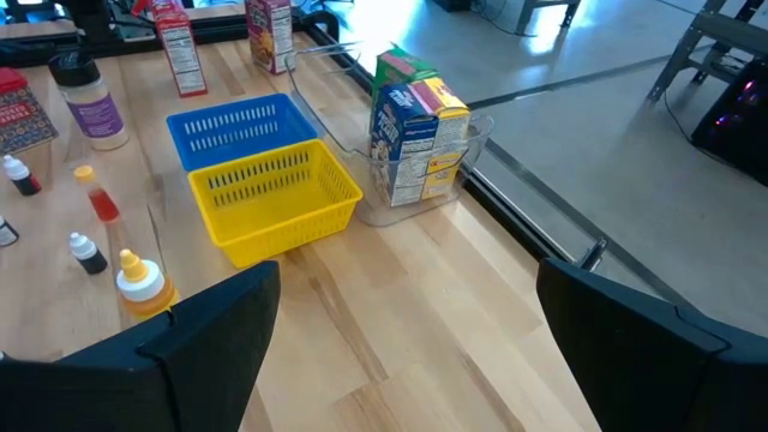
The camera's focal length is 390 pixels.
up-down alignment to the yellow-capped bottle at x=148, y=289, tool frame: Down 8.8 cm
forward reach from the jaw tips to the yellow-capped bottle at x=148, y=289: 14.0 cm
the yellow-capped bottle at x=148, y=289 lateral side vs the fingertips: Left
Euclidean distance to the yellow tray at x=279, y=196 from fingertips: 38.4 cm
